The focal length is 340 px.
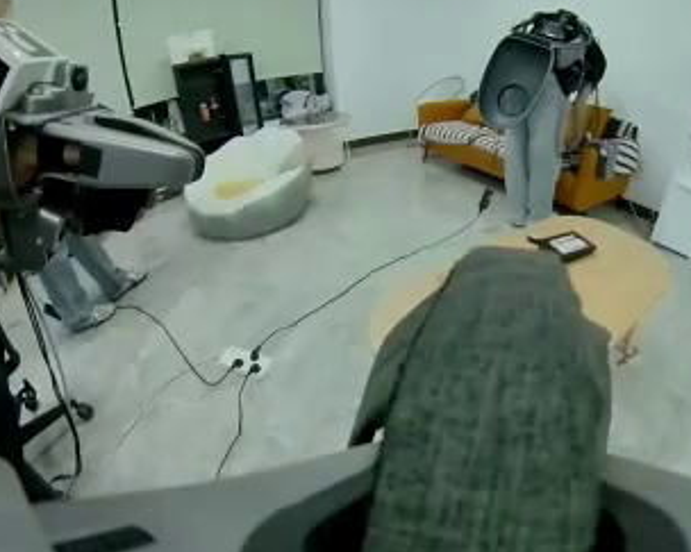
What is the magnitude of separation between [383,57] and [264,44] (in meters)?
1.056

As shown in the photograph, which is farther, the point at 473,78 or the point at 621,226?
the point at 473,78

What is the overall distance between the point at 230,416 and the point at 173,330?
594 millimetres

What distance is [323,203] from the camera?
2.423 meters

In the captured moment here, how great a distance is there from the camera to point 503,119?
4.492 feet

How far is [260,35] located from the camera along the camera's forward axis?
8.714 feet

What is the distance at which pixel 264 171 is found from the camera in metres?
2.348

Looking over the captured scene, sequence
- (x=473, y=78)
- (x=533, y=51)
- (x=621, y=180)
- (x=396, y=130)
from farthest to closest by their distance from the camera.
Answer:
(x=396, y=130) > (x=473, y=78) > (x=621, y=180) > (x=533, y=51)

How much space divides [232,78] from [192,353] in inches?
74.12

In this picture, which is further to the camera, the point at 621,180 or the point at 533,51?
the point at 621,180

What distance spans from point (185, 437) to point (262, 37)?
290.7 cm

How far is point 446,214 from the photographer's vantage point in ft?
6.736

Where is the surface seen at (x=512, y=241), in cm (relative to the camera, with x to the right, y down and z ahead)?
(49.5, -10.6, 94.8)

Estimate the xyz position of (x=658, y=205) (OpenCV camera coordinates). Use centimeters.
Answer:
(198.4, -49.0, 157.5)

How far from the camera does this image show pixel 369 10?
269.1 cm

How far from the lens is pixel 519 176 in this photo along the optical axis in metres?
1.625

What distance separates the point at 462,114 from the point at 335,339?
7.291ft

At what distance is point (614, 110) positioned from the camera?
1.644 meters

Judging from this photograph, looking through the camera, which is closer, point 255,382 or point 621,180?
point 255,382

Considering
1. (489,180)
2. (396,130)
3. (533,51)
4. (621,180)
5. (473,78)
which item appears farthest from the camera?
(396,130)

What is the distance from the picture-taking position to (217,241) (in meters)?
2.188

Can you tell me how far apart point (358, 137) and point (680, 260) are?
2982 millimetres

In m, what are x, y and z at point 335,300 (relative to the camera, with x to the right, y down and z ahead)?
(-0.046, 0.109, 1.559)
